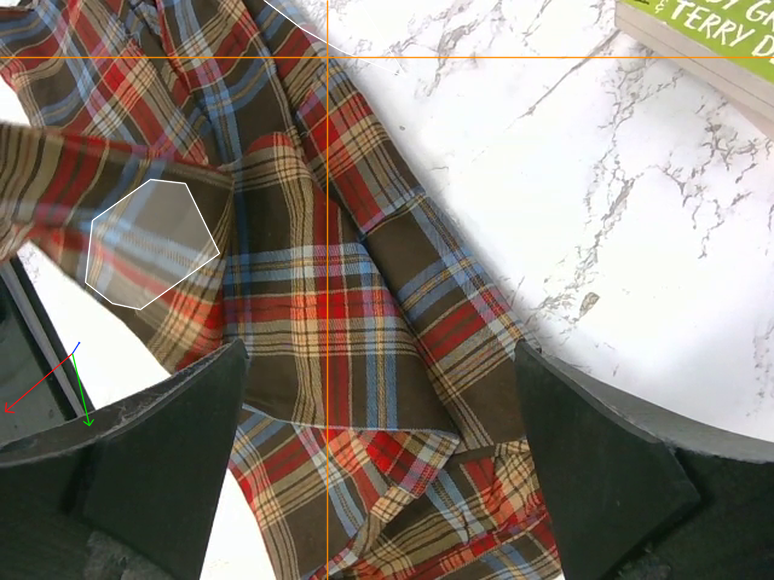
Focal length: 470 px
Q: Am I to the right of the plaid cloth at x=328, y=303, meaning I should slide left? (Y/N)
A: Y
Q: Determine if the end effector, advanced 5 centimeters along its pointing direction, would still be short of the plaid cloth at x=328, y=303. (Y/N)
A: Y
